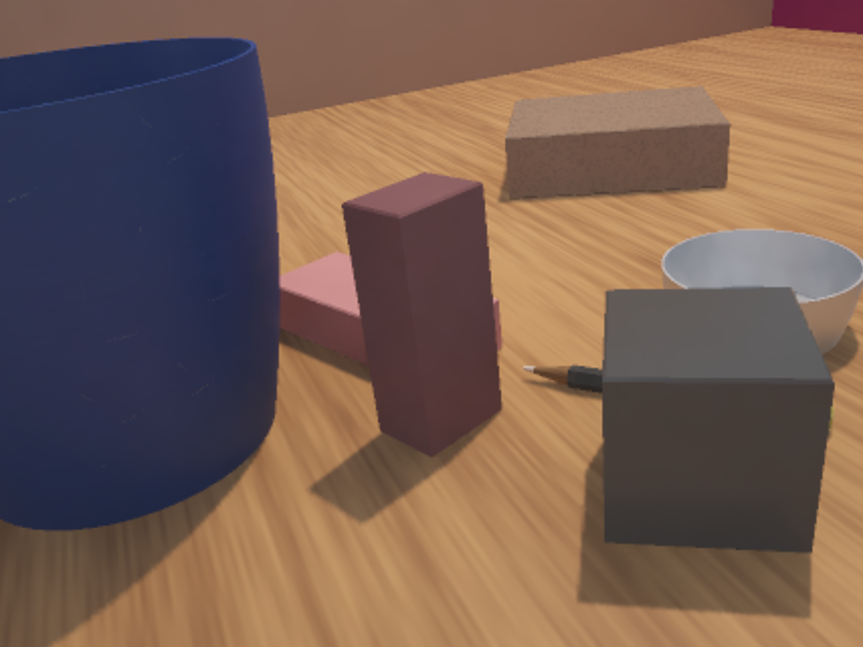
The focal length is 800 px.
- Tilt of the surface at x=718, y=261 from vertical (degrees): 11
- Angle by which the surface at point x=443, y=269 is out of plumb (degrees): 0
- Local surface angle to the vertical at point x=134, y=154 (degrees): 2
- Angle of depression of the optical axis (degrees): 26
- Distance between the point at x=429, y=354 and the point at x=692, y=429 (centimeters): 8.6
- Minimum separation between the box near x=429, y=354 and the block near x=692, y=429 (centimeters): 3.9
